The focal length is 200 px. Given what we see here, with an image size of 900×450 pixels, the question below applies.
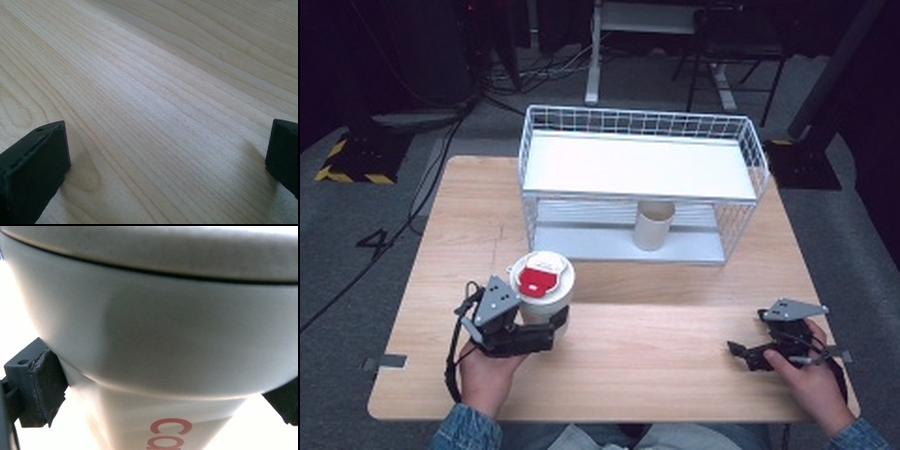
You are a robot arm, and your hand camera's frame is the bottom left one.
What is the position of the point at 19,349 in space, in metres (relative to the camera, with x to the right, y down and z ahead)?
(-0.162, 0.015, 0.249)

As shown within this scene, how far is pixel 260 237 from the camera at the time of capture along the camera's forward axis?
0.04m

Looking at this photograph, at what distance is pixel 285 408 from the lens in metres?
0.08

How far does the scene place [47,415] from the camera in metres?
0.08

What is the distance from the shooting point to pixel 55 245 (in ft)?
0.13

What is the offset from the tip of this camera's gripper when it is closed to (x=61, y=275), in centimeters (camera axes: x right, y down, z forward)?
(-2.6, -1.5, -6.9)

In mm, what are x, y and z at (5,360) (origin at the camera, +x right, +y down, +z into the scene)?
(-171, 26, 236)

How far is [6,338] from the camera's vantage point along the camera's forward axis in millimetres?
260

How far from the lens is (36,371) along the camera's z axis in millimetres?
70

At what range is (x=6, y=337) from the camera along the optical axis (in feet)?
0.85

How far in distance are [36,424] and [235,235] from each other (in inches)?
3.51

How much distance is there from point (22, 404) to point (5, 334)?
23.9 cm

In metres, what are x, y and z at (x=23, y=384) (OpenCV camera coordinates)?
(-0.045, 0.017, 0.071)

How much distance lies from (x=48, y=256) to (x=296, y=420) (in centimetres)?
10.2

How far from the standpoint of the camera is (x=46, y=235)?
0.04m

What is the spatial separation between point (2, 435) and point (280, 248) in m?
0.08

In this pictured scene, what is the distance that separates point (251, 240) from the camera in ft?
0.12

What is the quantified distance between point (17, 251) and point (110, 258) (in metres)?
0.03

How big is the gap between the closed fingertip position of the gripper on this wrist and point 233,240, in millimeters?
79
